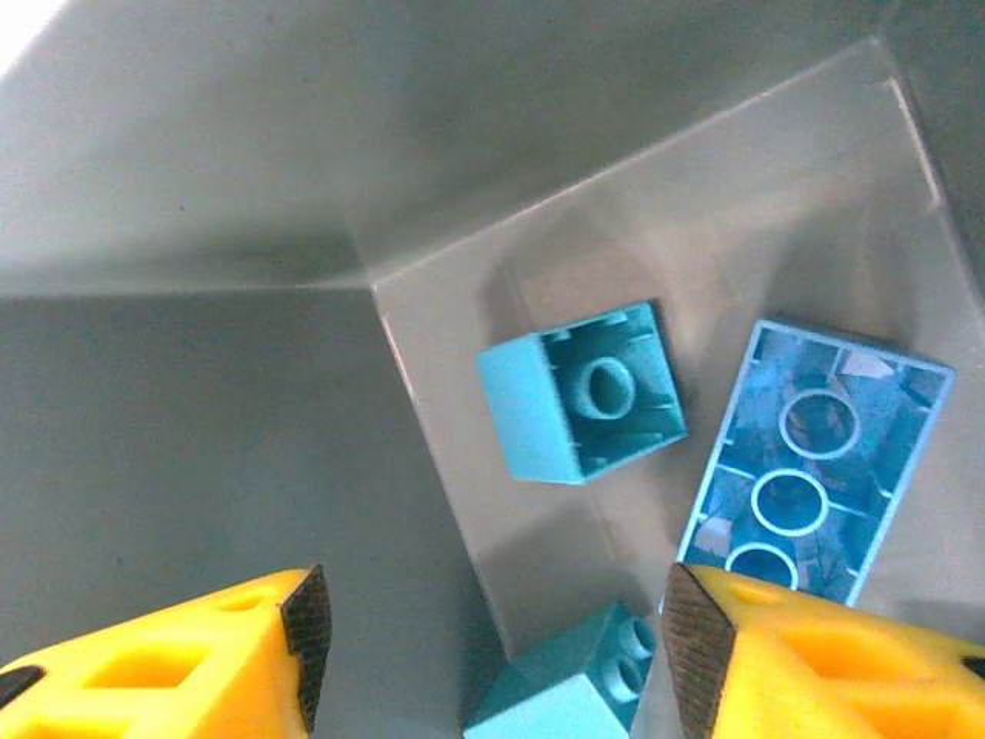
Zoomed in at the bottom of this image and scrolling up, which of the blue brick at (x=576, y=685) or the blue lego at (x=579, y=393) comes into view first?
The blue brick
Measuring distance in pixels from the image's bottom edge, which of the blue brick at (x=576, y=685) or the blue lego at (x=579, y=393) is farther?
The blue lego
